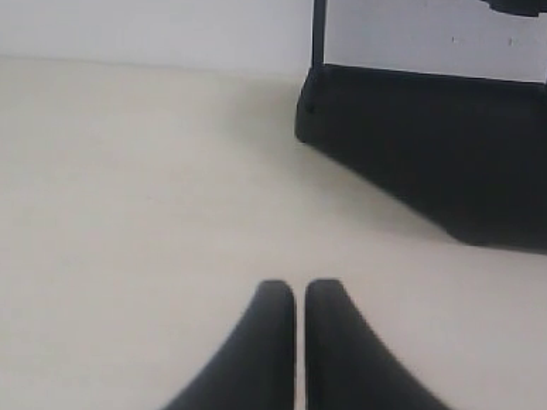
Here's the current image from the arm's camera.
more remote of point (133, 156) and point (266, 221):
point (133, 156)
estimated 3D distance, point (194, 219) to the rack at (475, 149):
23 centimetres
the rack at (475, 149) distance from lens:
54 centimetres
lens-to-point (502, 177) distance:
50 centimetres
point (486, 232) observed depth:
46 centimetres
depth at point (21, 40):
71 centimetres
d(point (327, 126), point (486, 232)):
17 centimetres
